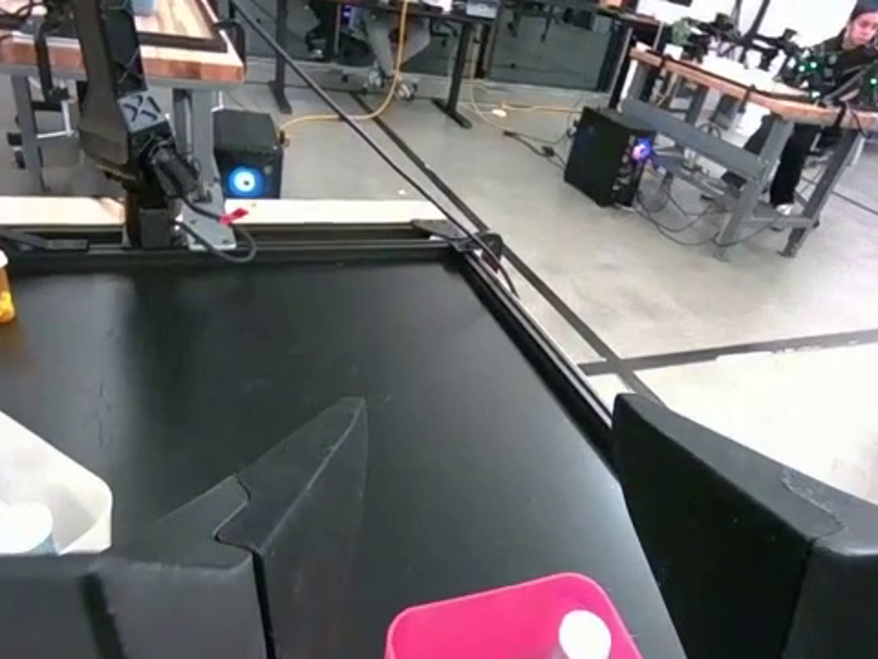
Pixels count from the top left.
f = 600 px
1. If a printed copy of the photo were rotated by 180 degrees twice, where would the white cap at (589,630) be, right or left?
right
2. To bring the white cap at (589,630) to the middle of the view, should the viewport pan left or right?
right
